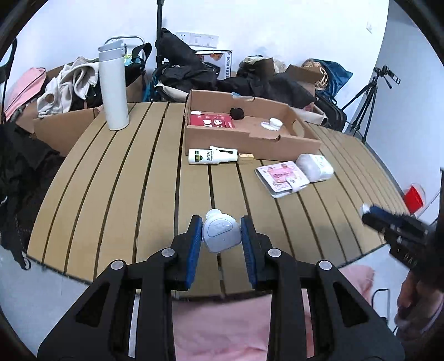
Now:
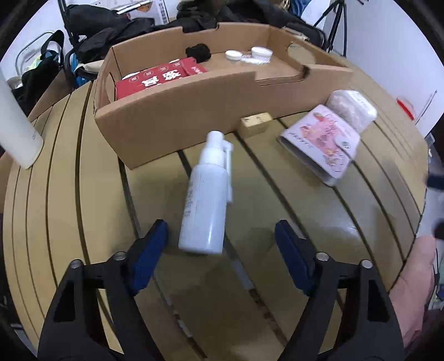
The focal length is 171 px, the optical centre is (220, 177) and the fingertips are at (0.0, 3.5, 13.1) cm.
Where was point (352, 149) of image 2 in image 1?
[296, 184]
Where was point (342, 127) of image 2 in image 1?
[297, 174]
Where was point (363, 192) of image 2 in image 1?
[296, 208]
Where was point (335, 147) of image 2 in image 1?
[284, 180]
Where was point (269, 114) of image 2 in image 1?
[253, 155]
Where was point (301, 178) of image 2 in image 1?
[260, 189]
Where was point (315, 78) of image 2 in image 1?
[286, 142]
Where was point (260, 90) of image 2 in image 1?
[251, 142]
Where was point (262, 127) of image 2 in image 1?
[248, 161]
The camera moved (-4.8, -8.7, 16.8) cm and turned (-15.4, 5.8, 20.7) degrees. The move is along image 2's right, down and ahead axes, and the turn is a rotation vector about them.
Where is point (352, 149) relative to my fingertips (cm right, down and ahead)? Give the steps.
In image 1: (296, 184)
Lens distortion: too large to triangulate
Depth ≈ 14.8 cm
Right of the camera ≈ 14.9 cm
Down from the camera ≈ -3.2 cm
From the fingertips = (right, down, depth) - fingertips = (14.9, -3.2, 14.8) - (0.0, 3.5, 13.1) = (14.9, -6.7, 1.7) cm
Would the fingertips close on that exact spot? no
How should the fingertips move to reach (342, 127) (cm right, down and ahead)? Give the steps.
In image 1: (297, 174)
Lens distortion: too large to triangulate
Depth ≈ 16.4 cm
Right of the camera ≈ 14.9 cm
Down from the camera ≈ -6.2 cm
From the fingertips = (right, down, depth) - fingertips = (14.9, -6.2, 16.4) - (0.0, 3.5, 13.1) = (14.9, -9.7, 3.3) cm
Would the fingertips close on that exact spot? no
